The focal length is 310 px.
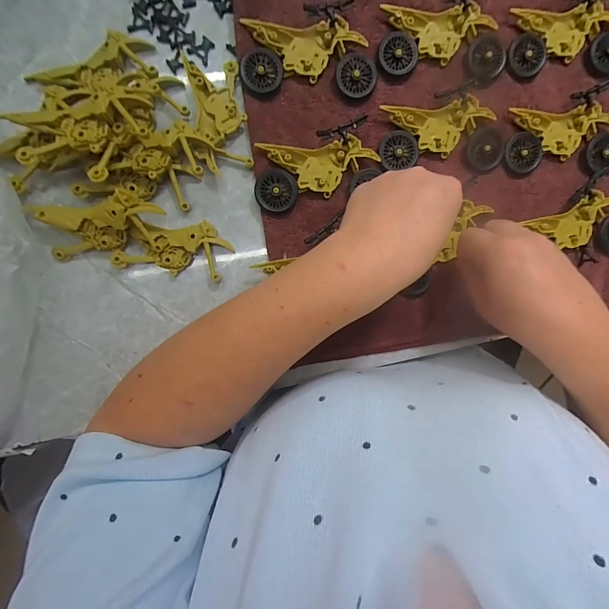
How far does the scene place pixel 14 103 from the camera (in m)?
0.27

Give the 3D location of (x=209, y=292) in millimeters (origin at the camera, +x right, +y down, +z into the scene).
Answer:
(-87, -11, 282)

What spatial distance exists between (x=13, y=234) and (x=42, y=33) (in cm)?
18.1

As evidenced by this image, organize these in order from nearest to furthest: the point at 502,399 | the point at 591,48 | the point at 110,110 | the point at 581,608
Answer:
the point at 581,608 < the point at 502,399 < the point at 110,110 < the point at 591,48

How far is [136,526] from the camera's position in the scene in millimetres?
169

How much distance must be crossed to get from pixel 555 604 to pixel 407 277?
161 millimetres

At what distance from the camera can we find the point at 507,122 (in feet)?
0.98

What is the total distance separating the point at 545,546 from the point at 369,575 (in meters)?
0.08

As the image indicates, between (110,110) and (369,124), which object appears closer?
(110,110)

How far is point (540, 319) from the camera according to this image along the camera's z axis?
206mm

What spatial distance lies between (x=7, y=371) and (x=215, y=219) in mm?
209

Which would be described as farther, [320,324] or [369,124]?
[369,124]

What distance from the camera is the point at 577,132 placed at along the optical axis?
0.982 feet

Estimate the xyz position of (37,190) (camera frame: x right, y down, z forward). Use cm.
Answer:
(-22.7, -9.7, 26.2)

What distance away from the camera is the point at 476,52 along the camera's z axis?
0.943ft

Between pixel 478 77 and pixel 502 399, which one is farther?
pixel 478 77

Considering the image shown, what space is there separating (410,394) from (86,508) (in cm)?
21.1

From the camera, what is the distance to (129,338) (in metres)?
0.28

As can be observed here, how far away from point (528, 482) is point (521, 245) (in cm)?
14.8

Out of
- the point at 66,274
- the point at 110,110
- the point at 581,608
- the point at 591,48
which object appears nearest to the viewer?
the point at 581,608

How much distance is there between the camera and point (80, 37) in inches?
10.54

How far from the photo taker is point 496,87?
0.964ft

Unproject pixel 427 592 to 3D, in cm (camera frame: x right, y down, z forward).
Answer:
(5.4, 12.7, 13.6)
